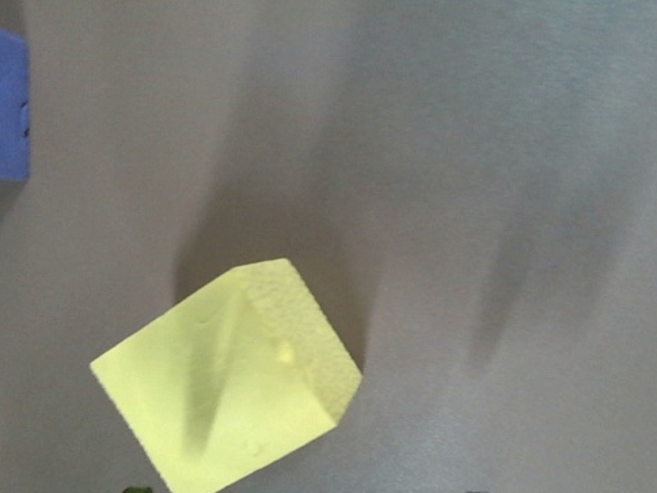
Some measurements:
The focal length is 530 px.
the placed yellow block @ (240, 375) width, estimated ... 8.0 cm
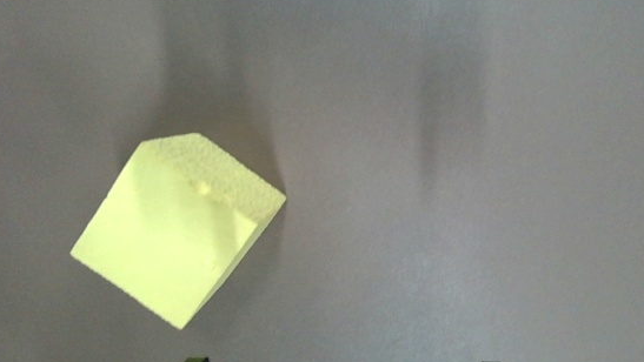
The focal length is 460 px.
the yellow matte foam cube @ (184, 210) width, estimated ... 6.1 cm
